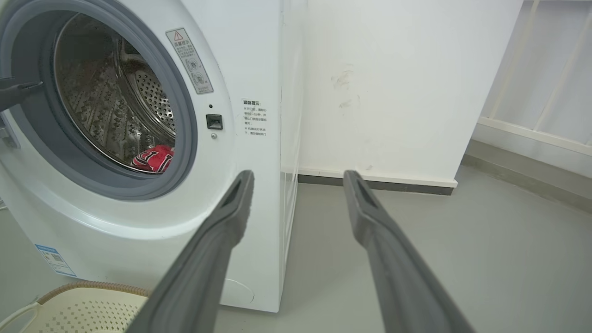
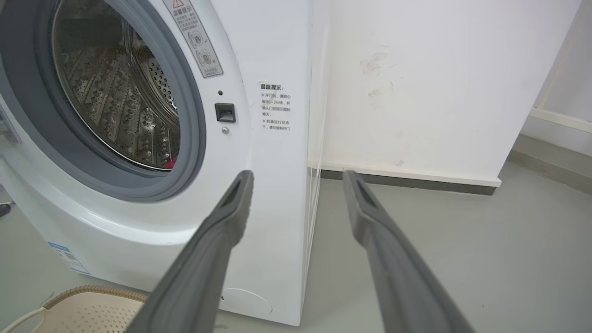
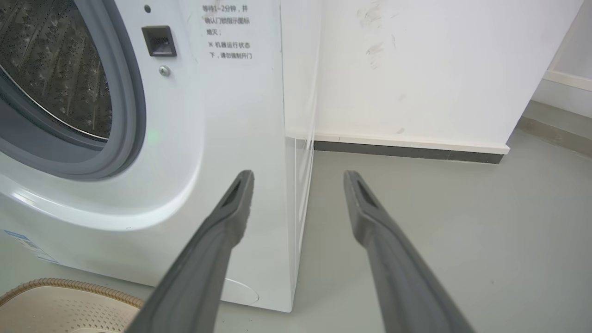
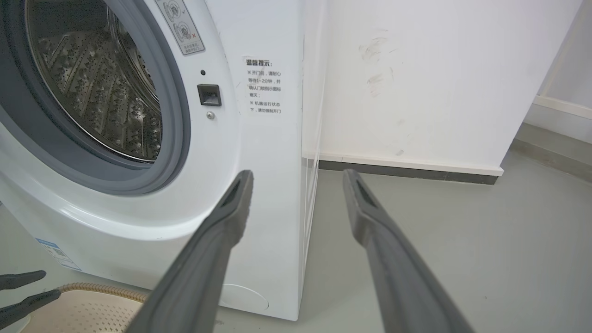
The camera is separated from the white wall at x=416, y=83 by 729 mm.
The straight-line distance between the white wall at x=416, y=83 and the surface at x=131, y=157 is 804 mm.
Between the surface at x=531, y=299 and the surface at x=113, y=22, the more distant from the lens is the surface at x=113, y=22.
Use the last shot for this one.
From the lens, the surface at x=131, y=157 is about 427 mm away.
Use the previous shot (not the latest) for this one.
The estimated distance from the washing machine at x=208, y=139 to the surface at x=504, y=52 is 840 mm.
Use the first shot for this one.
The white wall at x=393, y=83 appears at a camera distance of 823 mm.
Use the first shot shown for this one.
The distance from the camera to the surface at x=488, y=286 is 620 mm.
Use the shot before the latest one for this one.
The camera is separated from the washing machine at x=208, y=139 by 199 mm.
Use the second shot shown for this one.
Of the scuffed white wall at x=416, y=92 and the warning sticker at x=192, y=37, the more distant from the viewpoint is the scuffed white wall.
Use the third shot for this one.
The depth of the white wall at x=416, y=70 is 682 mm.
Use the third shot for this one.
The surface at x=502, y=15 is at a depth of 567 mm.
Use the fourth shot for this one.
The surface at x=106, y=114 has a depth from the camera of 549 mm.
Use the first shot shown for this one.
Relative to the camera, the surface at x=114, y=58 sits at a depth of 664 mm.
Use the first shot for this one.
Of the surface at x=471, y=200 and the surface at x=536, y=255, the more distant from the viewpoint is the surface at x=471, y=200.
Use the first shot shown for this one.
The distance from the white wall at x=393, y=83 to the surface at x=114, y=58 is 913 mm.
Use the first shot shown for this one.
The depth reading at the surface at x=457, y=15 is 704 mm.
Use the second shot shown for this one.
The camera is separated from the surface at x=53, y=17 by 330 mm.
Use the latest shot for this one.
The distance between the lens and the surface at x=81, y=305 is 409 mm.
